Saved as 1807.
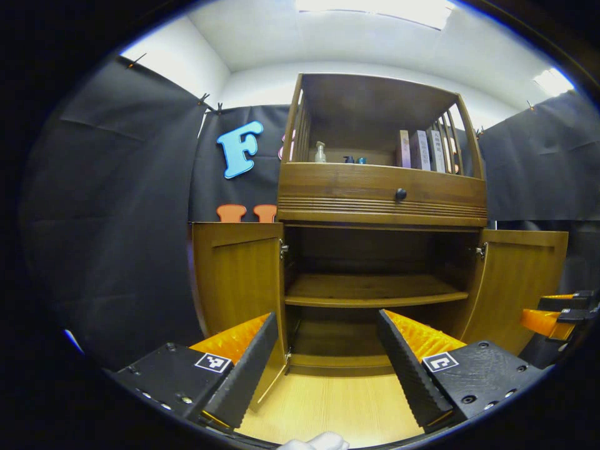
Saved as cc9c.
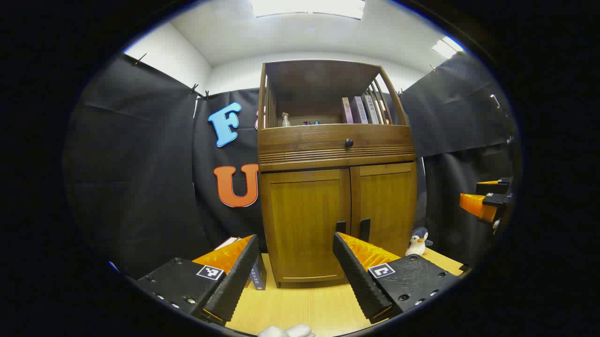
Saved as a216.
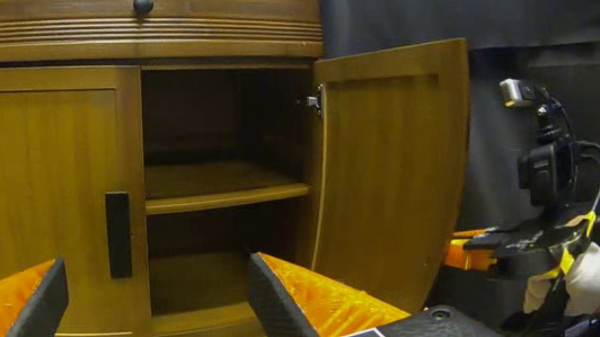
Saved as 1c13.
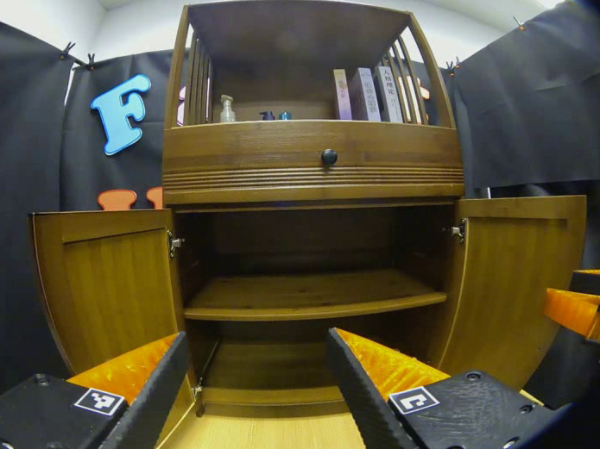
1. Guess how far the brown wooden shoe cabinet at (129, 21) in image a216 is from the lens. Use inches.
14.2 in
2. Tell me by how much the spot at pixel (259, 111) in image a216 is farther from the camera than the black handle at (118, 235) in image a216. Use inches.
11.7 in
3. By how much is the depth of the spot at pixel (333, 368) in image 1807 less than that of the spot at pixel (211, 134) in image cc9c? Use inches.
17.1 in
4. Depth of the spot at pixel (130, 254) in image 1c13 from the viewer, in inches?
11.5 in
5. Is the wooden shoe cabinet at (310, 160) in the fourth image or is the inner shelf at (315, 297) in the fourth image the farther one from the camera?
the inner shelf
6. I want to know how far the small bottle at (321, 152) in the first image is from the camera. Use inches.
28.3 in
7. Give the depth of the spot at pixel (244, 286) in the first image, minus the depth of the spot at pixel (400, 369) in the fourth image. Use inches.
7.3 in
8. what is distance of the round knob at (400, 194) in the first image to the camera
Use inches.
14.9 in
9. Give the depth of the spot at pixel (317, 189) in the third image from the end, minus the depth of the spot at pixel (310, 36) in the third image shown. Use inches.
-2.9 in
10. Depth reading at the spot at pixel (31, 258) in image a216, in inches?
14.5 in
